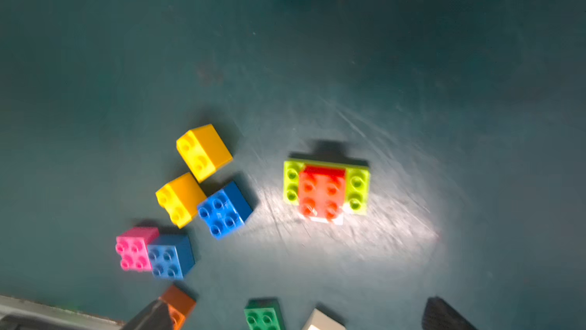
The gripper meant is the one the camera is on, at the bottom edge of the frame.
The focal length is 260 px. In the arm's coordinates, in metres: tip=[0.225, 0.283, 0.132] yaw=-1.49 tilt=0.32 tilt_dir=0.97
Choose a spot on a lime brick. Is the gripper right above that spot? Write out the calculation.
Lime brick: at (357, 190)
Going straight down, the gripper lands at: (325, 209)
Offset right in the picture ≈ 0.022 m
Offset up in the picture ≈ 0.008 m
Picture right, in the arm's axes = (cos(yaw), sin(yaw)) = (cos(-1.49), sin(-1.49)) = (0.081, -0.997)
Picture up, in the arm's axes = (-sin(yaw), cos(yaw)) = (0.997, 0.081)
Move = offset right · picture right + offset up · picture up = 0.022 · (0.081, -0.997) + 0.008 · (0.997, 0.081) = (0.010, -0.021) m
Target = tip + move = (0.225, 0.283) + (0.010, -0.021) = (0.235, 0.262) m
Length of the move = √(0.010² + (-0.021)²) = 0.023 m
Lined up (within 0.02 m)? 0.023 ≥ 0.02, so no
